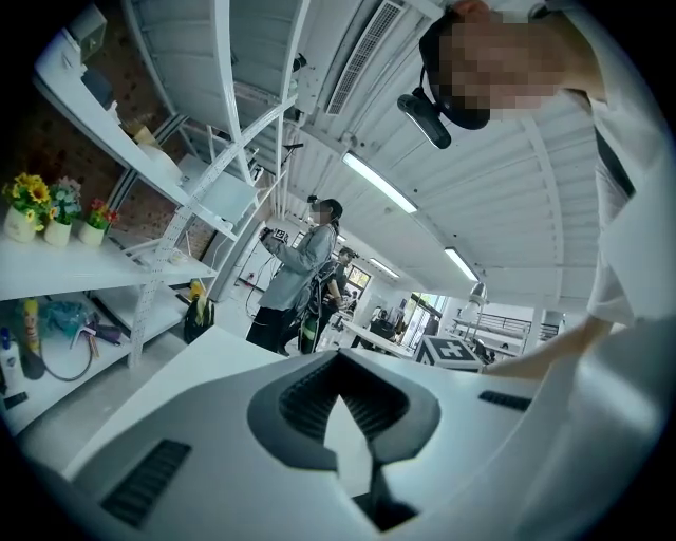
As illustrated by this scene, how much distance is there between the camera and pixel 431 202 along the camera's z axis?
2133 mm

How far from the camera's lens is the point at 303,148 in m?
2.217

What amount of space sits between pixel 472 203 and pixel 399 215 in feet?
4.142

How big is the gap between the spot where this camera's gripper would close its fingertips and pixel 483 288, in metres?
0.518

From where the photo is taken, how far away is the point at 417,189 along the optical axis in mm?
2061

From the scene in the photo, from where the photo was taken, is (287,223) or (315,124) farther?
(287,223)

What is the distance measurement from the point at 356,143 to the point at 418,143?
2.393ft

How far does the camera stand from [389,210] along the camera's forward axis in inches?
109.76

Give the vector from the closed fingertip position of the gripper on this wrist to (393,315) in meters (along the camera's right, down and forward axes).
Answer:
(1.653, 1.323, 4.323)

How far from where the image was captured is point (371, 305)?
454.0cm

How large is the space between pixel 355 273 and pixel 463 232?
2929mm

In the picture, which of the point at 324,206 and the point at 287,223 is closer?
the point at 324,206

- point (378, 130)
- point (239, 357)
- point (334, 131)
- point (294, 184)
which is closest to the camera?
point (239, 357)

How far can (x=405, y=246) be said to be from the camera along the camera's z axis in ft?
12.057

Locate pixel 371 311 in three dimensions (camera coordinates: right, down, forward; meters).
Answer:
(1.007, 1.250, 4.529)

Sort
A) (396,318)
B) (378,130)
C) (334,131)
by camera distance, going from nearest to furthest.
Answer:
(378,130) < (334,131) < (396,318)

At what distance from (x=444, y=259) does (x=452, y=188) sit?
197.5 cm

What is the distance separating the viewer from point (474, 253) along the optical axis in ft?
8.294

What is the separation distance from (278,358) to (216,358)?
15.3cm

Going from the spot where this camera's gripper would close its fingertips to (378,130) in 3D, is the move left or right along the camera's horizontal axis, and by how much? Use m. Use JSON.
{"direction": "right", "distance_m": 0.485}

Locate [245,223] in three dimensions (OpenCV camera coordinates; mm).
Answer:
(-962, -478, 1507)

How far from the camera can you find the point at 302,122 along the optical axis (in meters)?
1.513

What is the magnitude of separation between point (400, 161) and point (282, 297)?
214.3 cm

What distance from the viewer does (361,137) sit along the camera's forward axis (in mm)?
1693

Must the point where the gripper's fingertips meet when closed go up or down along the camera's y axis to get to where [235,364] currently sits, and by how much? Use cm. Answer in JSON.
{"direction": "down", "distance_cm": 11.6}

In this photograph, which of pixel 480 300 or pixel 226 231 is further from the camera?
pixel 226 231

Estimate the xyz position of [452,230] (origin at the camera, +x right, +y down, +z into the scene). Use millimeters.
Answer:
(2035, -669, 2402)
